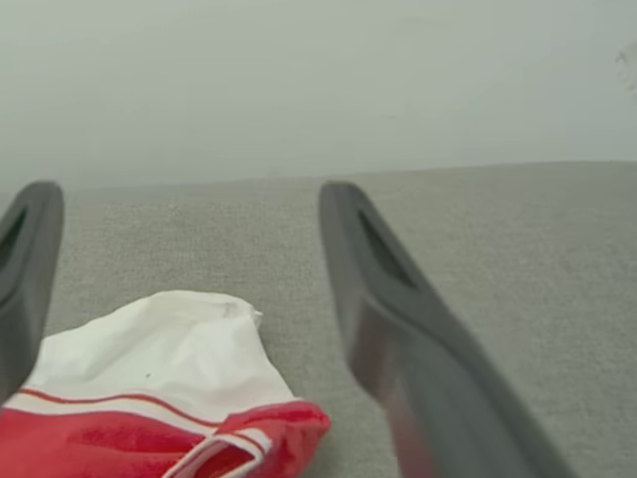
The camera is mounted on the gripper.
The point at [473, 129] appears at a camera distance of 714 mm.
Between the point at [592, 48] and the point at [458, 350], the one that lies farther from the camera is the point at [592, 48].
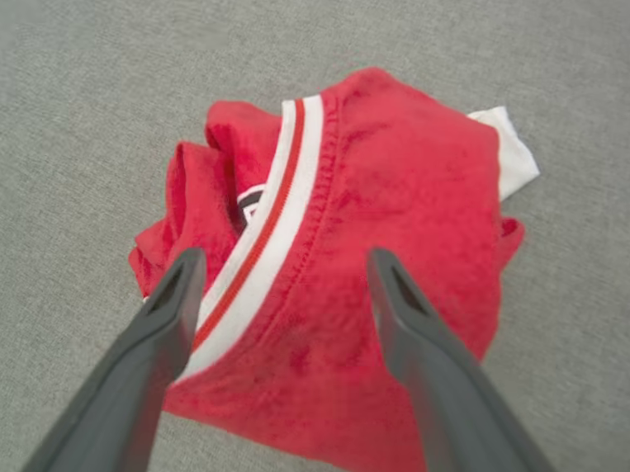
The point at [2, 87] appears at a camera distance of 246 mm.
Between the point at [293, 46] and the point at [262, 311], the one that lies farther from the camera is the point at [293, 46].
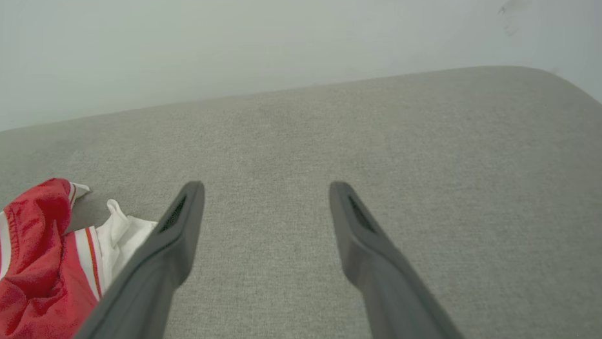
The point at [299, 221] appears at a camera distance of 278 mm.
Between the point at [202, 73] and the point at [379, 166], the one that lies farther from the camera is the point at [202, 73].
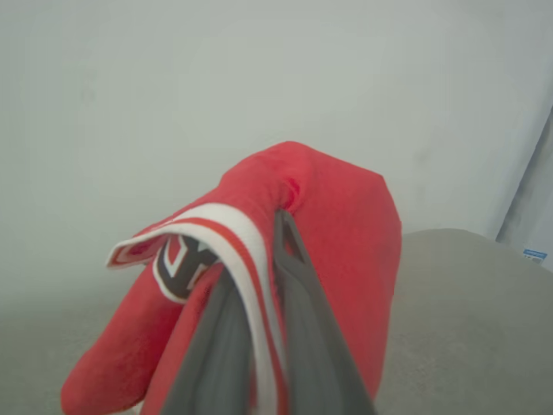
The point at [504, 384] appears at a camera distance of 284 mm.
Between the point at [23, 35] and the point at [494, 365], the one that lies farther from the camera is the point at [23, 35].
